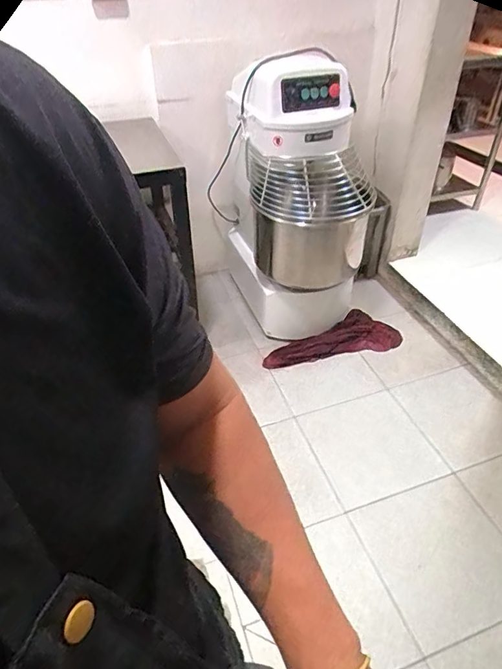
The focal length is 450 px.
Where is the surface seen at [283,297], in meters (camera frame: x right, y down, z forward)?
(0.132, -0.150, 1.815)

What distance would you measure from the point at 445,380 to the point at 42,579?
1747mm

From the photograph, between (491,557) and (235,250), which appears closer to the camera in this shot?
(491,557)

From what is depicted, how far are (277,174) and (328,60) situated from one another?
41.8cm

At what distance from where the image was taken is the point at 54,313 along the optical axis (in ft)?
0.636

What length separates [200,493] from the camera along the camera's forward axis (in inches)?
14.20

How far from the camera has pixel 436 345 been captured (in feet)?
6.100

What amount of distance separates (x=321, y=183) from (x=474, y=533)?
1.249 metres

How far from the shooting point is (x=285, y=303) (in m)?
1.853

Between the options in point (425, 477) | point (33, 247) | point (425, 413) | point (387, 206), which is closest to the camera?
point (33, 247)

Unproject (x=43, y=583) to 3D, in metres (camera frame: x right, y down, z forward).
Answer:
(-0.082, 0.099, 0.178)

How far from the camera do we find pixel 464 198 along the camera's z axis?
2570 mm

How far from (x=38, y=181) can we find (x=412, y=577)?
53.40 inches

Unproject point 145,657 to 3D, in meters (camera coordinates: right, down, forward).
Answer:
(-0.053, 0.161, 0.224)

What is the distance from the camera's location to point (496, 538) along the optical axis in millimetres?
1300

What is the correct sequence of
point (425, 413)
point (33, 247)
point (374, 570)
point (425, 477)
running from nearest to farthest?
point (33, 247) → point (374, 570) → point (425, 477) → point (425, 413)

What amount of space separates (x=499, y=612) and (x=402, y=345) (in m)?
0.993

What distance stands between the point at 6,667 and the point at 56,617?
2.4cm

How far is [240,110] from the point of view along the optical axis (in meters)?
1.793

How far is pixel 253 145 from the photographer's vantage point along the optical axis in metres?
1.669

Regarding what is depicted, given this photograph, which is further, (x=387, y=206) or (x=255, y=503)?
(x=387, y=206)

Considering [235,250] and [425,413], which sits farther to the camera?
[235,250]

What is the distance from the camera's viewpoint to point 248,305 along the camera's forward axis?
2150 mm
